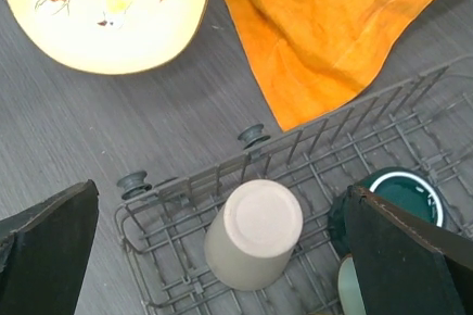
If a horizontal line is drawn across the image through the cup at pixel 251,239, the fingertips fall above it.
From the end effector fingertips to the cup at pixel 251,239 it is 6.8 in.
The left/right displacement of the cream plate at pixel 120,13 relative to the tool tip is 3.9 in to the left.
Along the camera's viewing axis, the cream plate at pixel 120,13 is 15.7 in out.
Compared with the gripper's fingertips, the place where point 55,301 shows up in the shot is lower.
